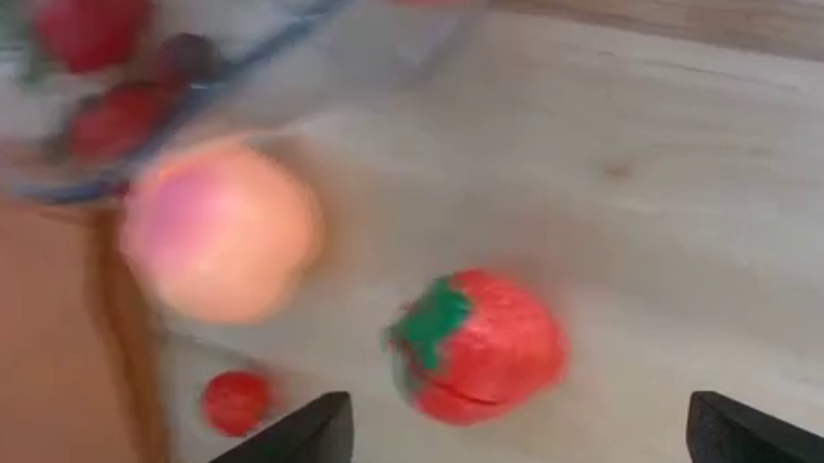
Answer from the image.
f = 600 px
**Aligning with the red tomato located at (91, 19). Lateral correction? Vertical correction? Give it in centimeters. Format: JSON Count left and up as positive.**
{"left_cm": 12.8, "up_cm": 7.6}

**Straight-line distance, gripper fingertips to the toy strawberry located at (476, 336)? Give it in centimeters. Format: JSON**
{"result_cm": 4.7}

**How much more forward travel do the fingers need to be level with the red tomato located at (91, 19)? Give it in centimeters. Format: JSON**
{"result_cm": 10.2}

